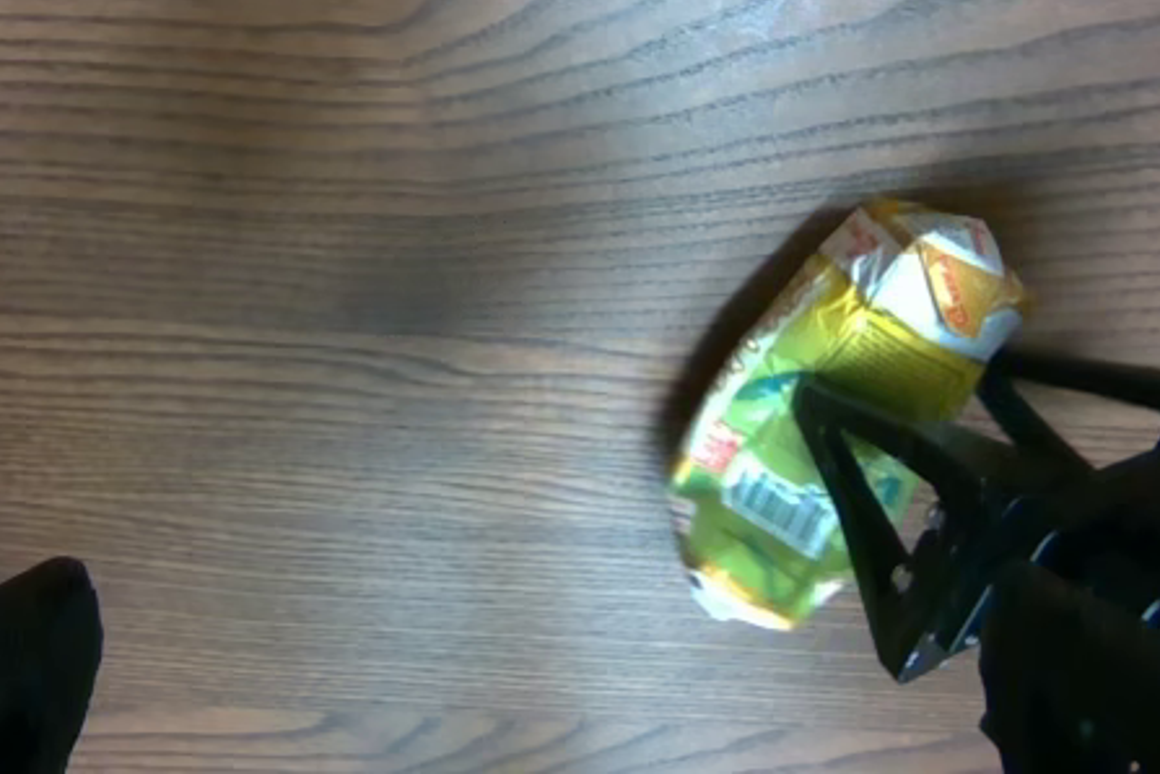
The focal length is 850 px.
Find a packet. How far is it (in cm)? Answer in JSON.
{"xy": [891, 320], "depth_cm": 23.4}
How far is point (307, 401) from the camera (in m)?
0.294
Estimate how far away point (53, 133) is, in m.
0.264
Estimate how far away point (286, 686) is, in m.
0.335
